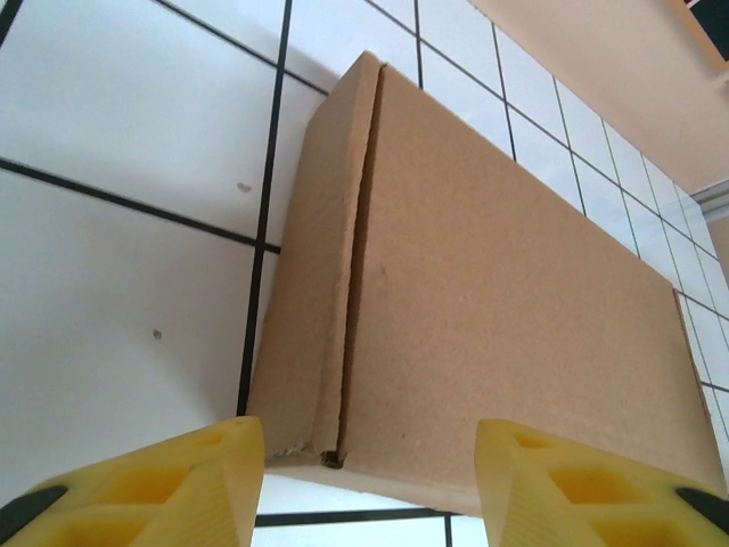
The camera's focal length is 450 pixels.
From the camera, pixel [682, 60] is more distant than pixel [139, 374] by 35.8 cm.
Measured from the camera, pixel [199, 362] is 15.4 cm away.
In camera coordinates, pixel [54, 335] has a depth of 13.1 cm.
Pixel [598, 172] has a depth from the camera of 45.7 cm.
